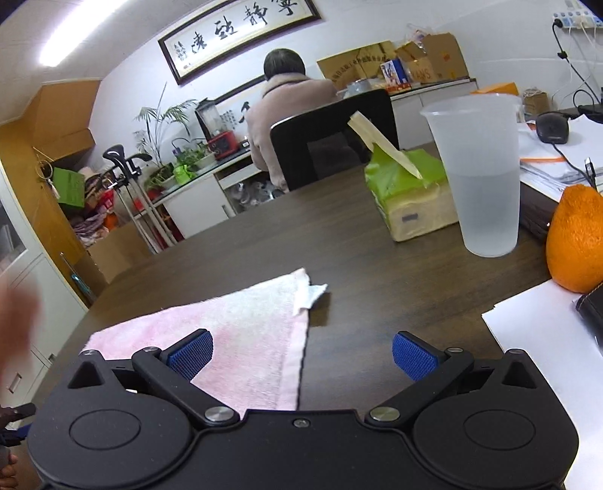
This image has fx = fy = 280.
The camera is separated from the spot at column 366, row 463 by 0.04 m.
Of the two, the spot at column 132, row 81 and the plastic cup @ column 479, row 176, the one nearest the camera is the plastic cup @ column 479, row 176.
The camera is separated from the spot at column 465, row 84 by 1.23 m.
The depth of the spot at column 315, row 211 is 0.48 m.
